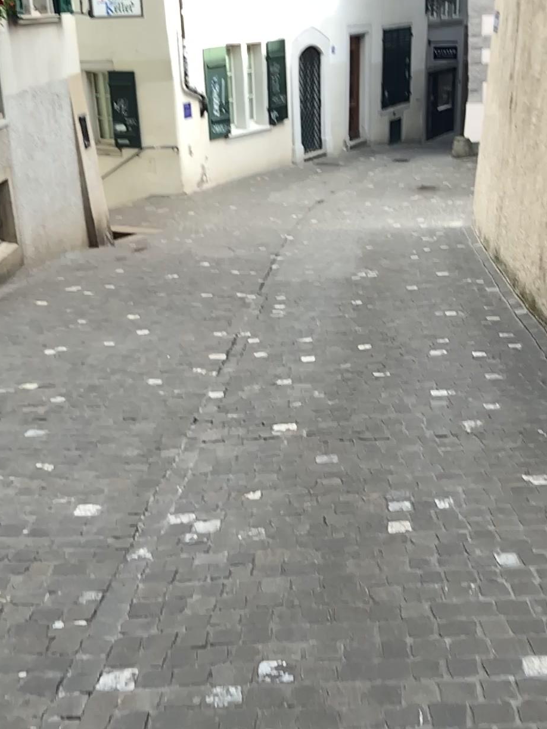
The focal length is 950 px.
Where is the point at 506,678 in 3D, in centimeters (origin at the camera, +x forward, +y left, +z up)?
(248, -62, -84)

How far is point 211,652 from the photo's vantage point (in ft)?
8.98

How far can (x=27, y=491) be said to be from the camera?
4.07m

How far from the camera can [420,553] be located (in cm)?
330

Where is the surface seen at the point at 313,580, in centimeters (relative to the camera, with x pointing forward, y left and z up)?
(314, -13, -72)

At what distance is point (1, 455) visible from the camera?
452 centimetres

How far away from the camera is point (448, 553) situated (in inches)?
129

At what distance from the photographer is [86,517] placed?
3774 millimetres

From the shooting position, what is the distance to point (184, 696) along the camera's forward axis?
2520mm

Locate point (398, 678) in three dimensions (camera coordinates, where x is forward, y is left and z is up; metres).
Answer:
(2.52, -0.34, -0.85)

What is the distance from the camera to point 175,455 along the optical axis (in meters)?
4.45

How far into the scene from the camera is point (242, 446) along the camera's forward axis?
4522 millimetres
